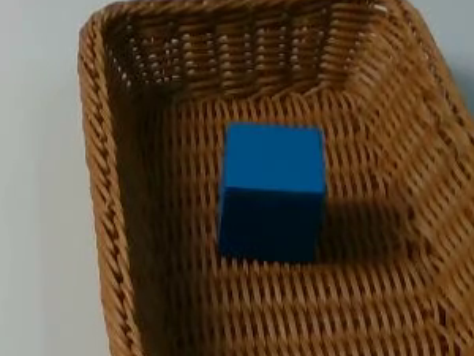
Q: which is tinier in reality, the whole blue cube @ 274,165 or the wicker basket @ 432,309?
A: The whole blue cube.
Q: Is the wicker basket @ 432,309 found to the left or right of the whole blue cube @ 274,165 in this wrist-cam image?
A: Right.
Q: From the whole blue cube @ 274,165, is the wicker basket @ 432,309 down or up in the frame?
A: Down.
